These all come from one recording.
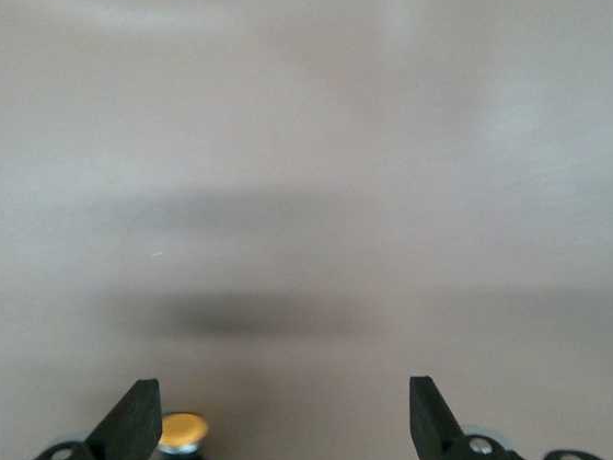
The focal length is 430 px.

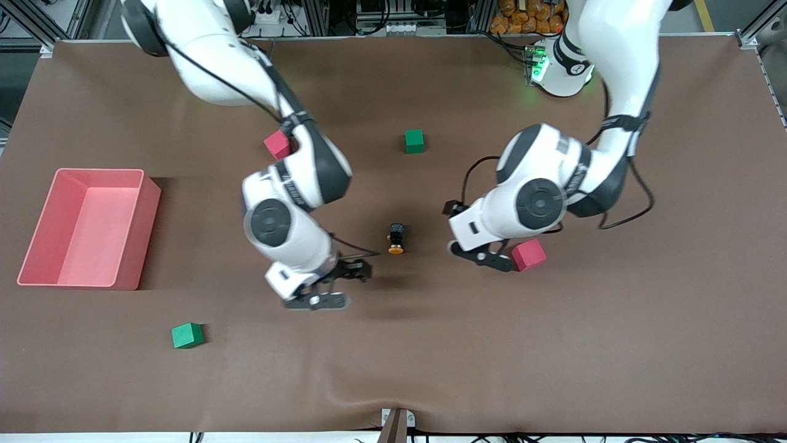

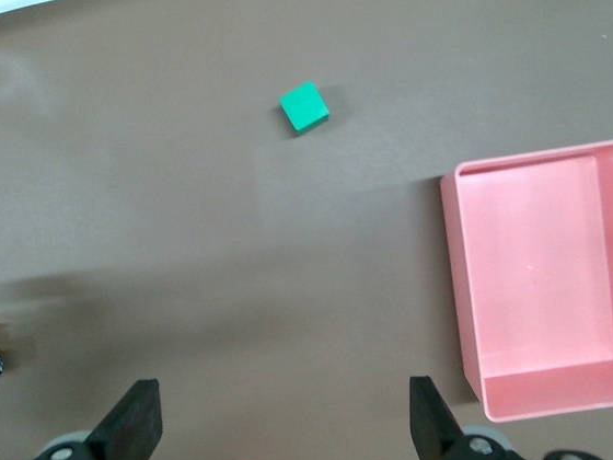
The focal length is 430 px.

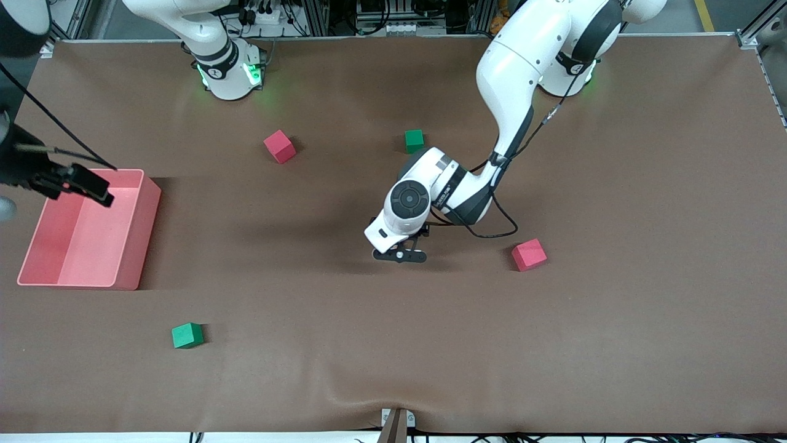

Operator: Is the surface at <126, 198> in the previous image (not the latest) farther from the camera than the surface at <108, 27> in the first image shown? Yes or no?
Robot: Yes
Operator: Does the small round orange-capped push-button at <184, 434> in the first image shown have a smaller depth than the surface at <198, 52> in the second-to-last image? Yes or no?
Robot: Yes
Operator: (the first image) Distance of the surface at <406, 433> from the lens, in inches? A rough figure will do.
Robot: 13 inches
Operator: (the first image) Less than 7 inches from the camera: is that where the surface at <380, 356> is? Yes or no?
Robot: No
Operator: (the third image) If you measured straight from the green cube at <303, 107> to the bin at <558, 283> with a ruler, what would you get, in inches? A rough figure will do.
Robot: 17 inches
